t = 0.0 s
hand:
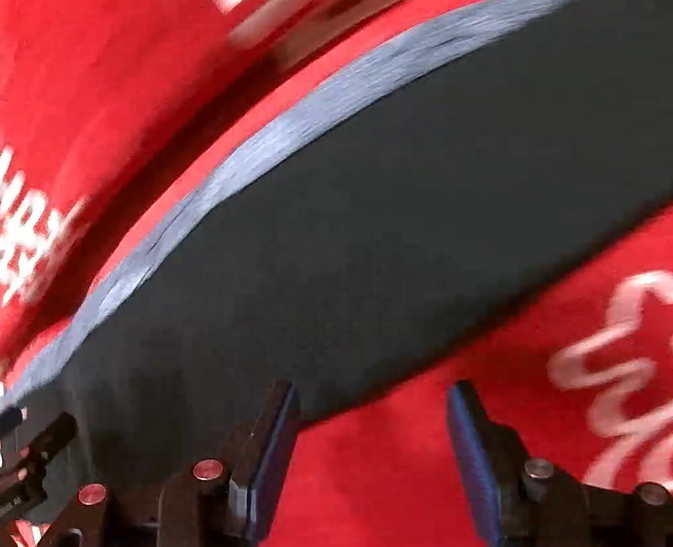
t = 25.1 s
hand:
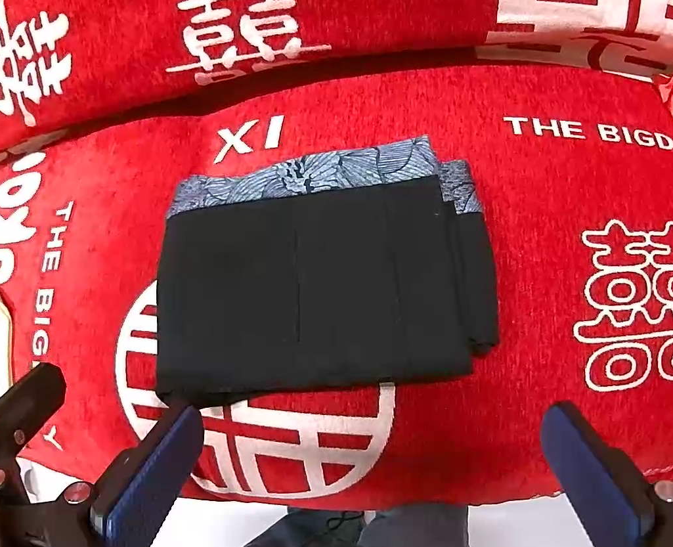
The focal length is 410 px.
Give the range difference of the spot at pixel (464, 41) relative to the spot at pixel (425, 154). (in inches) 3.3 inches more distance.
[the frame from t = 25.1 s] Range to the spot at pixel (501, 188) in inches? It's 13.8 inches away.
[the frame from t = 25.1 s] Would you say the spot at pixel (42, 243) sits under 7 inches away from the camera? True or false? False
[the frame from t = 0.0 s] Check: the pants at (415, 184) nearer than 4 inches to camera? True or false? False
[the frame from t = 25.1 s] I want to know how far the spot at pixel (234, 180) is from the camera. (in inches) Estimated at 13.1 inches.
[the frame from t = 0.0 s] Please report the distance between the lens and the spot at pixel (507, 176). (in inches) I'd say 6.5 inches.
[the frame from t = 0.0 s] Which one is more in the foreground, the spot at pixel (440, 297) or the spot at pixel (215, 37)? Should be the spot at pixel (440, 297).
